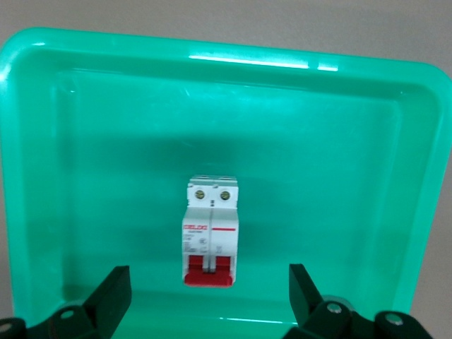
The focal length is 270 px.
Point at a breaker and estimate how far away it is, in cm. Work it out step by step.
Pixel: (210, 229)
Edges: (210, 176), (210, 287)
Apparent size = 287 - 176 = 111 px
Actual size ~ 7.7 cm
Depth = focal length * actual size / apparent size = 270 * 7.7 / 111 = 18.7 cm
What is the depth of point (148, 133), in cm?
22.6
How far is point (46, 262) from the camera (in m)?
0.234
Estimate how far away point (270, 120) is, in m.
0.223
